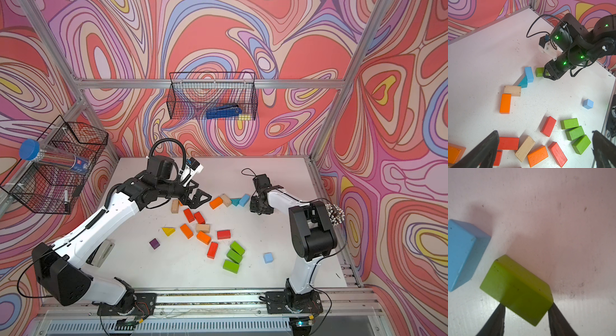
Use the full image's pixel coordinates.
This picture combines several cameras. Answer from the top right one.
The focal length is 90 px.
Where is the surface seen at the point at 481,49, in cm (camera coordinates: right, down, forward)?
(-21.5, -14.3, 43.8)

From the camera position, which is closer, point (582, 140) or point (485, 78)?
point (582, 140)

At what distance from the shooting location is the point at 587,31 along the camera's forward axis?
0.23m

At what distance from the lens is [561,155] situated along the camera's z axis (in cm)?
29.1

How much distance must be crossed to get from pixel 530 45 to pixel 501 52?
148 millimetres

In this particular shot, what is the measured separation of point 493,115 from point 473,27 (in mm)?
406

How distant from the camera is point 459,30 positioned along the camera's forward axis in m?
0.45

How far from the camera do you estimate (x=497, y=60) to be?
1.401 ft

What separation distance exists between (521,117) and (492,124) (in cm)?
9.4

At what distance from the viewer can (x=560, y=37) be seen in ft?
0.78

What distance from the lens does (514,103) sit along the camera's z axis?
0.36 metres

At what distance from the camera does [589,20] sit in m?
0.50

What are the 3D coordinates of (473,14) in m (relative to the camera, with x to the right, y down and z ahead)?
(-0.255, -0.292, 0.453)

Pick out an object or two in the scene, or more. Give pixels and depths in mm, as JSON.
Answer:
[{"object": "block", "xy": [539, 72], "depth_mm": 405}]

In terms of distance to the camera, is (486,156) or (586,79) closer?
(486,156)

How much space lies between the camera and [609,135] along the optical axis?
0.37 m

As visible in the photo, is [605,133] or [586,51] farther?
[605,133]

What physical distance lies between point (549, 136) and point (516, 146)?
0.351 feet
